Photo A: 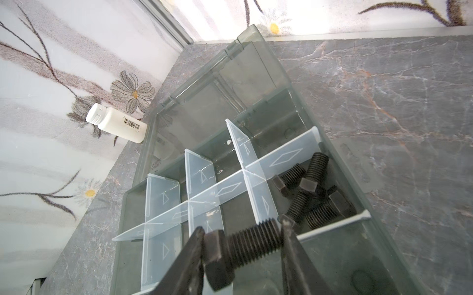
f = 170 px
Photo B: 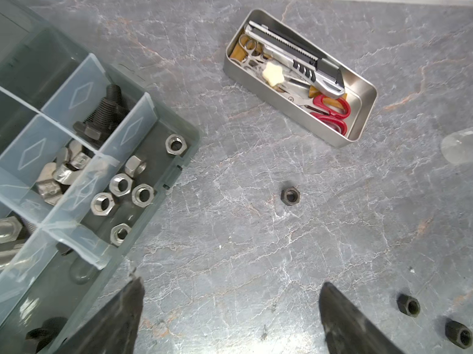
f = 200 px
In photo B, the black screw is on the left.
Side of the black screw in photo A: right.
